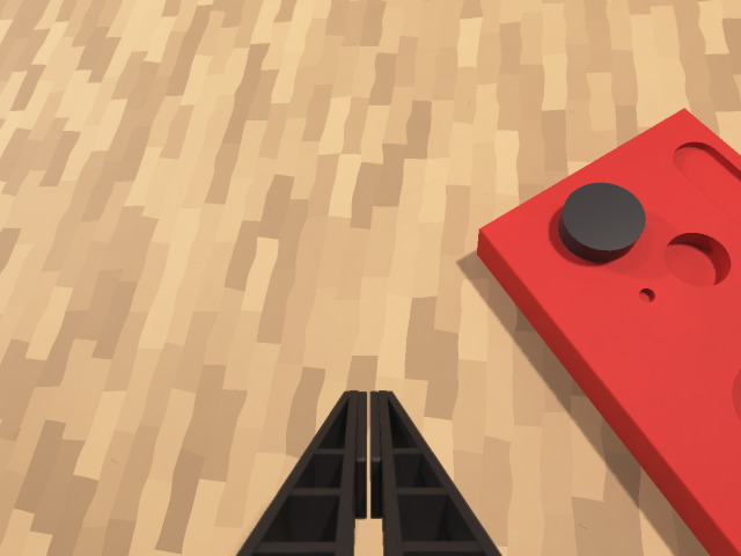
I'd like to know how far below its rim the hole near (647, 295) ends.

0.3 centimetres

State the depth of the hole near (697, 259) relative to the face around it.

0.8 centimetres

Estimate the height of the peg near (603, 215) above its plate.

1.0 centimetres

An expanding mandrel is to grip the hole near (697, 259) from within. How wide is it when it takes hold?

2.3 centimetres

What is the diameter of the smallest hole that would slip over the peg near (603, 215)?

3.0 centimetres

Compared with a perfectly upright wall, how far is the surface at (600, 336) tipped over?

90°

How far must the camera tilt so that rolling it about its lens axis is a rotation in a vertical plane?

65°

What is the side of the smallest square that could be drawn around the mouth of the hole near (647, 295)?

0.6 centimetres

